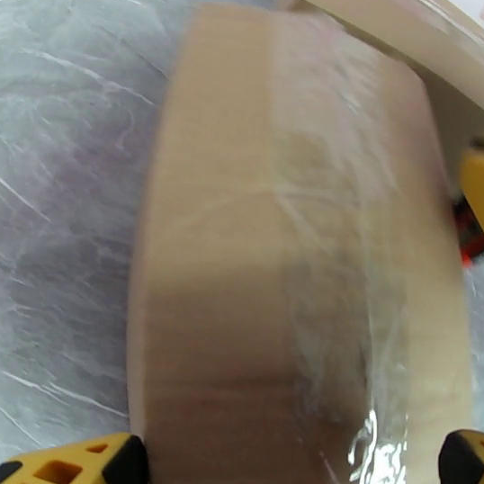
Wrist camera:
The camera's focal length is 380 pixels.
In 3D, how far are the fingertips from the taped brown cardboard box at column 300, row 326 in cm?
Roughly 3.9 cm

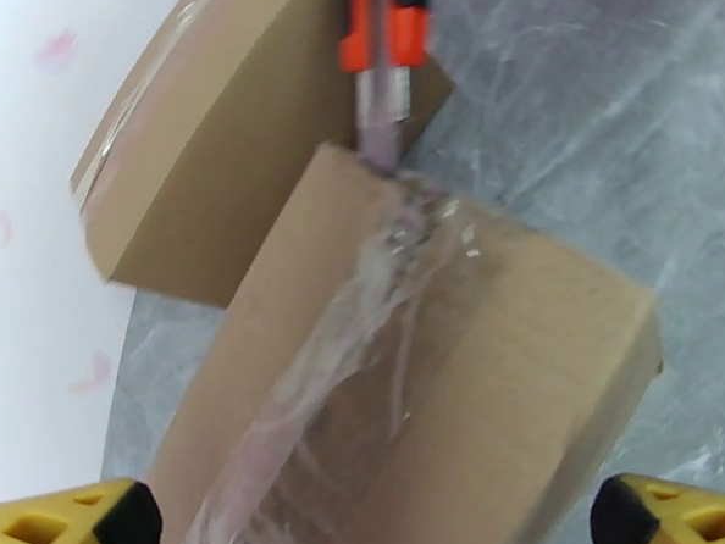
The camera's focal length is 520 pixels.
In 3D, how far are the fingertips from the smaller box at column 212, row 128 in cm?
Roughly 23.1 cm

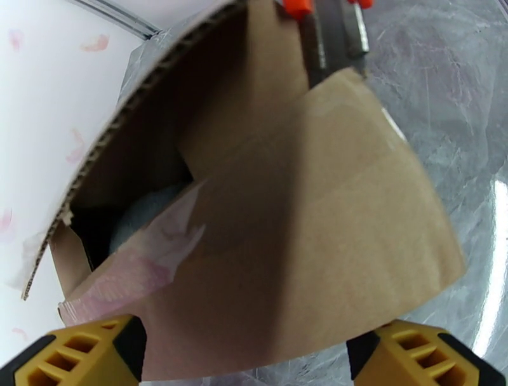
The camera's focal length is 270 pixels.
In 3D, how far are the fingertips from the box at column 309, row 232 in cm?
Roughly 5.1 cm

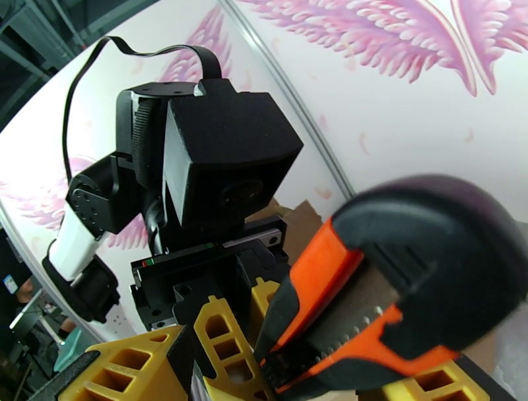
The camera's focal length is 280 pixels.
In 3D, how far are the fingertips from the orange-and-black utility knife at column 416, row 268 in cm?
Roughly 6.7 cm

